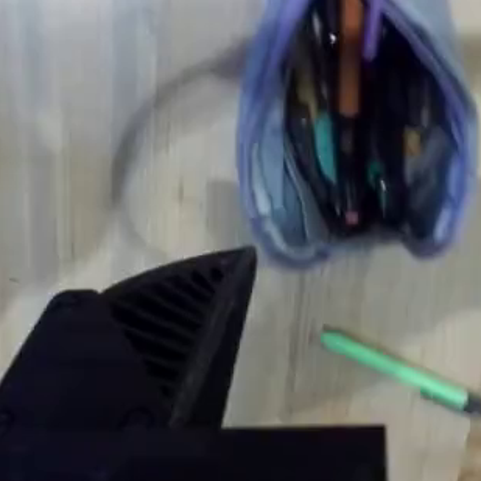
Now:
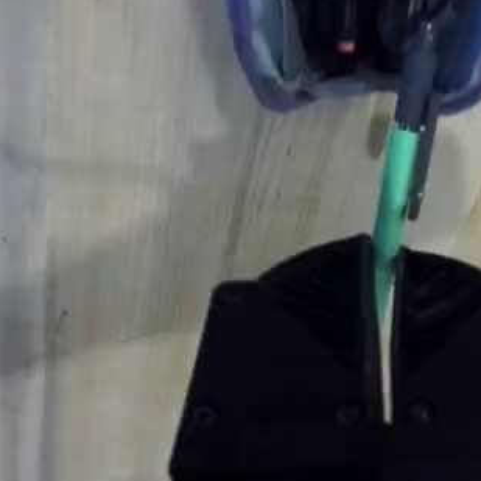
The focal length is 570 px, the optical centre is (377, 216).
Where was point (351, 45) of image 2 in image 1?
[355, 214]
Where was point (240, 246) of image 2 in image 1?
[297, 379]
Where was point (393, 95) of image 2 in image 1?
[407, 242]
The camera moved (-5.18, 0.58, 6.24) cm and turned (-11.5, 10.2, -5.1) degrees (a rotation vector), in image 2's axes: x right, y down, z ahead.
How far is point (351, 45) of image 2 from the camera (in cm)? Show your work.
Same point in image 1: (355, 214)
Lens distortion: small
With the camera's turn undone = (355, 214) rotated by (11.5, -10.2, 5.1) degrees = (255, 90)
Parallax in x = 255 - 351 = -96 px
Pixels from centre = 255 - 377 = -122 px
Depth = (focal length * move right - pixels from centre * move ahead) / parallax = (570 * (-5.18) - (-122) * 6.24) / (-96) = (-2952.6 - (-761.28)) / (-96) = -2191.32 / (-96) = 22.8 cm
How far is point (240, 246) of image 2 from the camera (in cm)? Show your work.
Same point in image 1: (297, 379)
Lens distortion: small
With the camera's turn undone = (297, 379) rotated by (11.5, -10.2, 5.1) degrees = (185, 252)
Parallax in x = 185 - 240 = -55 px
Pixels from centre = 185 - 377 = -192 px
Depth = (focal length * move right - pixels from centre * move ahead) / parallax = (570 * (-5.18) - (-192) * 6.24) / (-55) = (-2952.6 - (-1198.08)) / (-55) = -1754.52 / (-55) = 31.9 cm
